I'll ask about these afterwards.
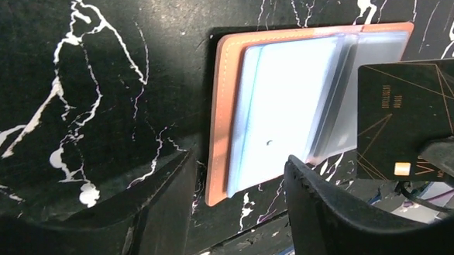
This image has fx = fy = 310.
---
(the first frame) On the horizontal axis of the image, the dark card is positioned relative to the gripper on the right.
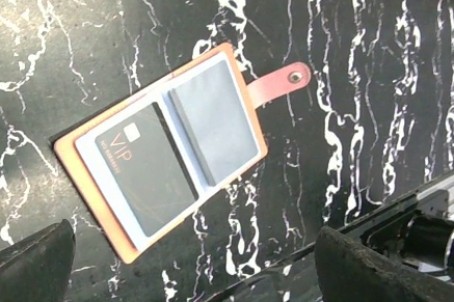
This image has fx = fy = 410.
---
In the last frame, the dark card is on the left.
